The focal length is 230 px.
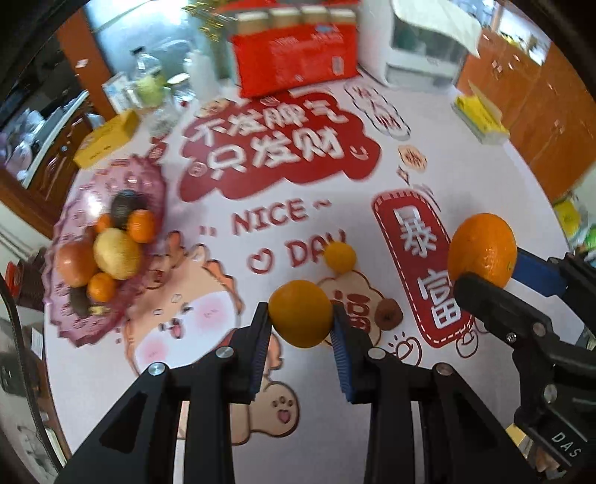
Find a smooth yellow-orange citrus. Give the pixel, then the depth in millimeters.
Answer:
(301,314), 106 millimeters

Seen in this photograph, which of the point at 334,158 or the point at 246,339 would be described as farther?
the point at 334,158

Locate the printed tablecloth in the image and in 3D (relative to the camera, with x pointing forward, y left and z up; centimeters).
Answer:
[273, 413], at (19.3, 2.4, -16.4)

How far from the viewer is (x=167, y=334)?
22.6 cm

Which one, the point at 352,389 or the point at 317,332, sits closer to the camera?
the point at 352,389

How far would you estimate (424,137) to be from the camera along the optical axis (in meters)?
0.338

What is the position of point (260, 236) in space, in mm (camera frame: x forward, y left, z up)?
(270, 42, 20)

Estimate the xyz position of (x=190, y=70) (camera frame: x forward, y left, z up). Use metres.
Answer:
(0.340, 0.229, 0.394)

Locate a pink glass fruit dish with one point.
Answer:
(74, 317)

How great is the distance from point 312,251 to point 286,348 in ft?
0.365

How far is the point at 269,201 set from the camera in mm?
288

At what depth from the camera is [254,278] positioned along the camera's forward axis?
0.250m

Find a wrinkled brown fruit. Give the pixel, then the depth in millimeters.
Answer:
[387,315], 204 millimeters

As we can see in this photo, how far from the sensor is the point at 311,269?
0.251m

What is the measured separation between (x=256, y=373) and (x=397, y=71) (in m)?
0.597

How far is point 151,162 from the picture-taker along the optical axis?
24.3 centimetres

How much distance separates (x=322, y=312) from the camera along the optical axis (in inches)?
4.30

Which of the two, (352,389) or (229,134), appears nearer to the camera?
(352,389)

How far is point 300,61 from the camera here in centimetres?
34.3

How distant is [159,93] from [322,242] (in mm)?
505

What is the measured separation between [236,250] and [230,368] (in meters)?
0.200

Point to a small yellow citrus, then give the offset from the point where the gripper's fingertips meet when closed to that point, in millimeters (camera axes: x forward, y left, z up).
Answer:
(339, 256), offset (100, -44, 31)
